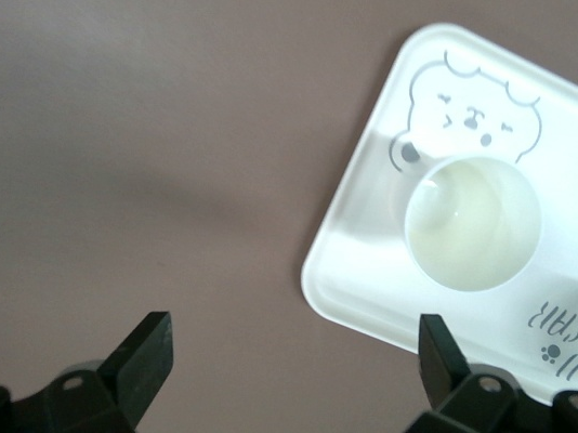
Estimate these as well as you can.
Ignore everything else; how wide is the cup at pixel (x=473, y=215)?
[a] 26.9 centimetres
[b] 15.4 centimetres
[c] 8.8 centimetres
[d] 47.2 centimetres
c
